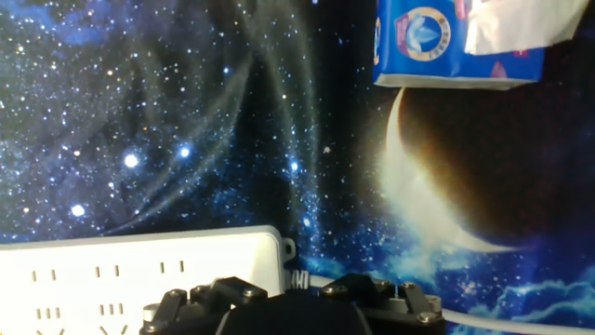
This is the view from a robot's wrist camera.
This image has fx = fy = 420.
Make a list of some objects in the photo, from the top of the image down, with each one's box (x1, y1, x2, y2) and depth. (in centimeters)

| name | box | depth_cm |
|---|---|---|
| blue tissue pack | [374, 0, 545, 89] | 24.5 |
| white power strip | [0, 226, 295, 335] | 27.3 |

